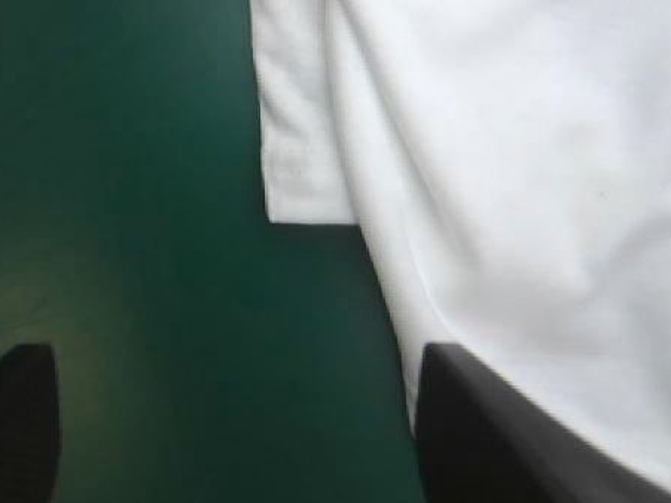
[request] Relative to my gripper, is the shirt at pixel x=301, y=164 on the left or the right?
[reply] Right, as far as I can tell.
